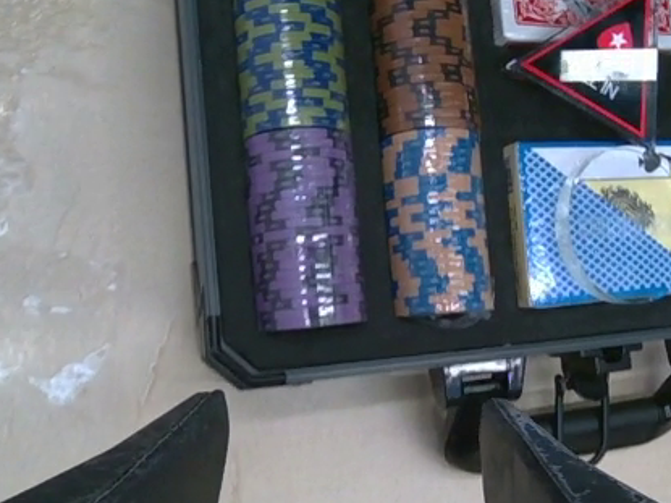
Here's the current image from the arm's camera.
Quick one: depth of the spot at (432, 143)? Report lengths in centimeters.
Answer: The depth is 25 centimeters.
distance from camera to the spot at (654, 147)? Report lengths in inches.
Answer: It's about 11 inches away.
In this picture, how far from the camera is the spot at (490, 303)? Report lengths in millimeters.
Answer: The depth is 258 millimeters.
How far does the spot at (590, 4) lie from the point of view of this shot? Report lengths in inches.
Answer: Looks like 11 inches.
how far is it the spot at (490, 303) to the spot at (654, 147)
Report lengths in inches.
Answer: About 4 inches, straight-line.
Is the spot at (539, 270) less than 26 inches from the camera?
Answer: Yes
